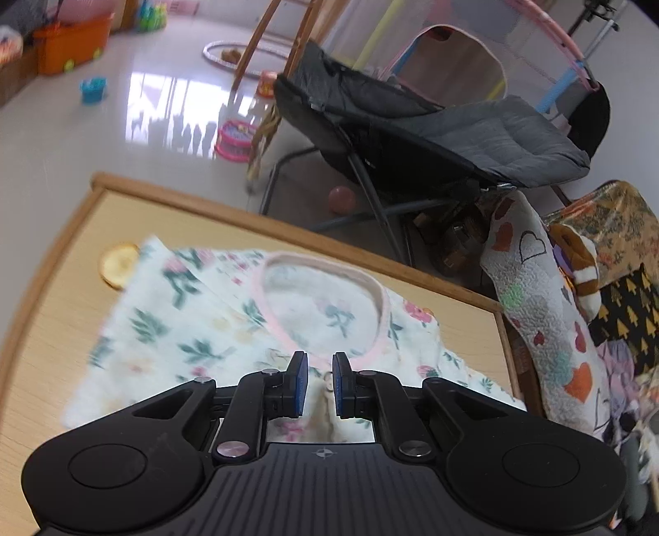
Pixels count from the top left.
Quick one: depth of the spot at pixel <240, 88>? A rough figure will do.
140 centimeters, roughly.

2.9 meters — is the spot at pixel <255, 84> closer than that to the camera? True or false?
true

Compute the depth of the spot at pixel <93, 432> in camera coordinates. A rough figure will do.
About 5 centimeters.

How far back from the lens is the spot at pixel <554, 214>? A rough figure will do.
The depth is 109 centimeters.

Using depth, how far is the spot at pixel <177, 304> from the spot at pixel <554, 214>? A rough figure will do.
It comes to 149 centimeters.

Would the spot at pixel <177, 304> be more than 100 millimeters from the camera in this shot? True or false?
true

